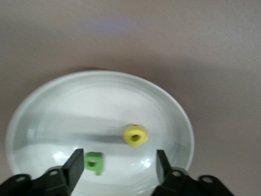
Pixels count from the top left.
The lateral correction needed for the beige plate near (176,110) is to the right.
In the gripper's frame, the beige plate near (176,110) sits relative to its pointing line, up or down, at 46 mm up.
In this image, the depth of the beige plate near (176,110) is roughly 166 mm.
